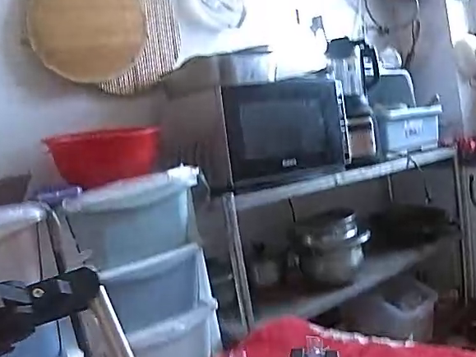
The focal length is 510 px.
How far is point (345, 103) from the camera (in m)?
1.60
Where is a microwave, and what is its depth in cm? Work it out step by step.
Pixel: (246, 136)
Edge pixels: (248, 83), (257, 186)
Size in the image = sqrt((257 - 248)^2 + (186 - 83)^2) = 103 px
True size: about 27.1 cm
Depth = focal length * true size / size in the image = 510 * 27.1 / 103 = 134.2 cm
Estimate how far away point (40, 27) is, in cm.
113.5
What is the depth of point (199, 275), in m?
1.24
